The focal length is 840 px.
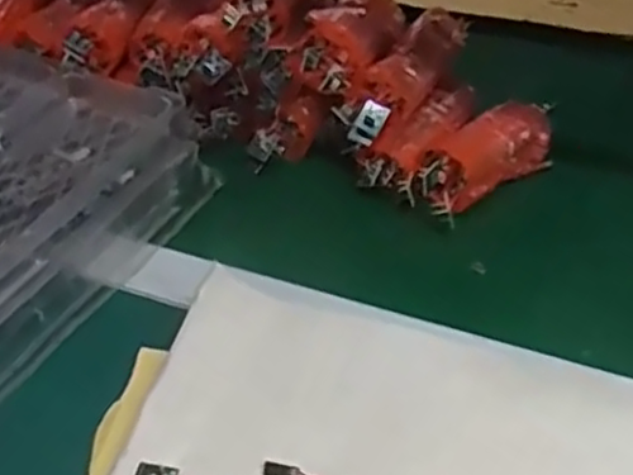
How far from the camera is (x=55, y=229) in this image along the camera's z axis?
0.472 metres

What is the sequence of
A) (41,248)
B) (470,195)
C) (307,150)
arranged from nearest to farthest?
(41,248)
(470,195)
(307,150)

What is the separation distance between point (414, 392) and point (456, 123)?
24.2 centimetres

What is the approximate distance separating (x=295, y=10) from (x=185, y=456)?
1.087ft

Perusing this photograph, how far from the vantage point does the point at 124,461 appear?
39.1cm

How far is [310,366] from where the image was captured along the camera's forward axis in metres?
0.423

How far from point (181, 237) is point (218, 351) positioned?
0.143 meters

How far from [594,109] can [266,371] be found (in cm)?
37.4

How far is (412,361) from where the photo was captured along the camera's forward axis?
0.433 metres

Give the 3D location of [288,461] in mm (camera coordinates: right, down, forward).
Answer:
(-14, 106, 392)

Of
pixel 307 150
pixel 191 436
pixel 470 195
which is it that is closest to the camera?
pixel 191 436

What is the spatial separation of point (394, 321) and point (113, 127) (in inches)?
9.18

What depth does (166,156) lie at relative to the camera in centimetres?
53.0

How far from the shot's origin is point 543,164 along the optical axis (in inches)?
23.44

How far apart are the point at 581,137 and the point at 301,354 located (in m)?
0.315

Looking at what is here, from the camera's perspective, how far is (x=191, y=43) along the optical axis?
1.932 feet

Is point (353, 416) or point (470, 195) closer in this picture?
point (353, 416)

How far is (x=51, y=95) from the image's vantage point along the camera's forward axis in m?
0.579

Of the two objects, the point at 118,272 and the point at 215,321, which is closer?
the point at 215,321

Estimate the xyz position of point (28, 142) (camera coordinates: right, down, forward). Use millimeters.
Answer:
(-187, -61, 547)

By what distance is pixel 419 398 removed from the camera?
1.368ft

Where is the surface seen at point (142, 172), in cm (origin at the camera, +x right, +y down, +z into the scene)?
(-10.8, -4.0, 52.1)
